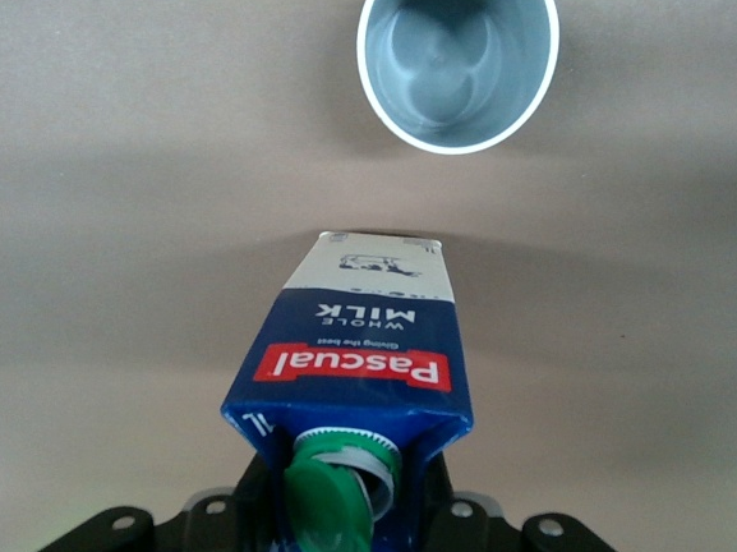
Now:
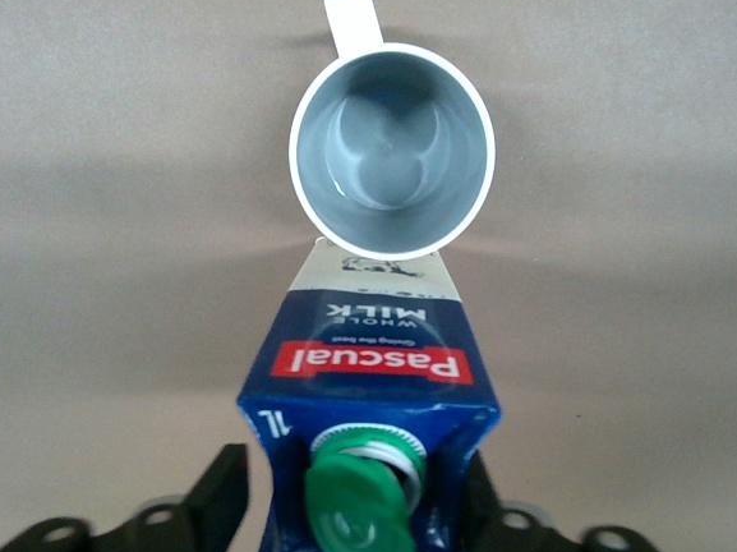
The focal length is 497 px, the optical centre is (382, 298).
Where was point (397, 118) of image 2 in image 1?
[449, 30]
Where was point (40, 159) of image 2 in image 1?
[103, 87]
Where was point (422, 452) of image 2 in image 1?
moved
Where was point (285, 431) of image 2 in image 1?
moved
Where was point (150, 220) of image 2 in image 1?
[207, 145]
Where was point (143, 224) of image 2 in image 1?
[201, 149]
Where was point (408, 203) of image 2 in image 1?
[458, 119]
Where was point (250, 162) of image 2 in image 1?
[304, 83]
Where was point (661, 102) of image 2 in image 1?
[719, 3]
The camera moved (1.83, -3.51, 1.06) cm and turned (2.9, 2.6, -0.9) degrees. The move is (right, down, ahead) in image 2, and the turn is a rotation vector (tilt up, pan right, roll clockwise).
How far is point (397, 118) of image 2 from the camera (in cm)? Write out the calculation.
Match in image 1: (449, 30)
Lens distortion: small
Corrected for the turn = (449, 30) rotated by (-2.9, -2.6, 0.9) degrees = (429, 64)
Shift in y = 64 - 118 = -54 px
Pixels from centre = 64 - 298 = -234 px
Depth = (focal length × move down - pixels from centre × move ahead) / shift = (497 × (-3.51) - (-234) × 1.06) / (-54) = (-1744.47 - (-248.04)) / (-54) = -1496.43 / (-54) = 27.7 cm
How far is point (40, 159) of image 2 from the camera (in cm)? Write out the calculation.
Match in image 1: (103, 87)
Lens distortion: small
Corrected for the turn = (103, 87) rotated by (-2.9, -2.6, 0.9) degrees = (82, 106)
Shift in y = 106 - 159 = -53 px
Pixels from centre = 106 - 298 = -192 px
Depth = (focal length × move down - pixels from centre × move ahead) / shift = (497 × (-3.51) - (-192) × 1.06) / (-53) = (-1744.47 - (-203.52)) / (-53) = -1540.95 / (-53) = 29.1 cm
